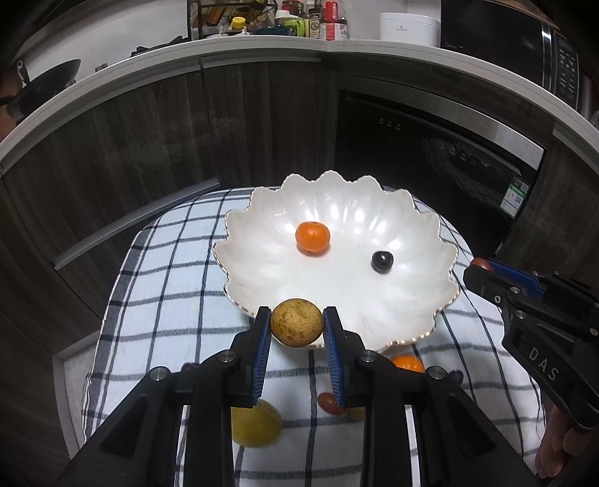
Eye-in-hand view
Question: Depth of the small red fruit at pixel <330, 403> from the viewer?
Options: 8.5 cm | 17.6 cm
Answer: 17.6 cm

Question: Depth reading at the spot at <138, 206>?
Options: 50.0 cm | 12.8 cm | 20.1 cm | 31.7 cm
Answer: 50.0 cm

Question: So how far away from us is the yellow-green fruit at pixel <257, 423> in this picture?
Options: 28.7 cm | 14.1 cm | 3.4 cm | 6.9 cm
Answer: 14.1 cm

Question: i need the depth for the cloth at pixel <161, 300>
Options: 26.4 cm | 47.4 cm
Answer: 26.4 cm

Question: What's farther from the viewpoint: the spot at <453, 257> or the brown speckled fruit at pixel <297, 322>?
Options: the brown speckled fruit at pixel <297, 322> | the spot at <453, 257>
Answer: the spot at <453, 257>

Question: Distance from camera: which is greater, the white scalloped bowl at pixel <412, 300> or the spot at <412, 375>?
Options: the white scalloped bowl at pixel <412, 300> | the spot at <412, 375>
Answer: the white scalloped bowl at pixel <412, 300>

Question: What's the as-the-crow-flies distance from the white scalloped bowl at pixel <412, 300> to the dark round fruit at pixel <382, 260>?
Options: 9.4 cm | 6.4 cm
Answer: 6.4 cm

